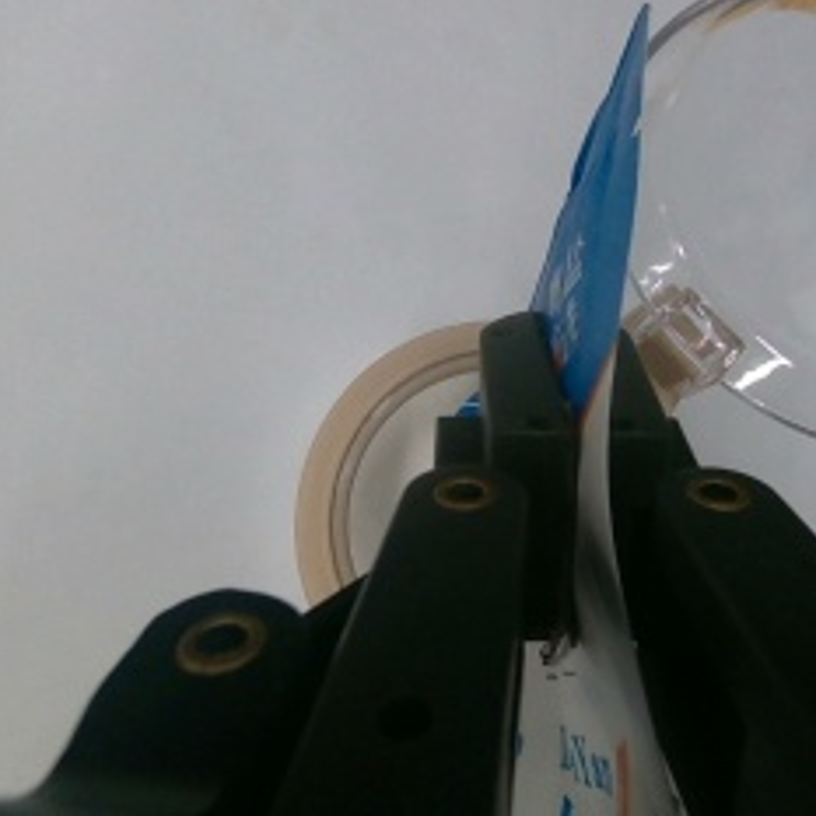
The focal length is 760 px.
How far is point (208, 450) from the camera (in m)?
0.23
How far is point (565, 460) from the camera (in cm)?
8.6
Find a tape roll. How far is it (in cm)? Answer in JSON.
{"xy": [365, 457], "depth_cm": 14.8}
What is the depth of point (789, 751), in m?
0.05
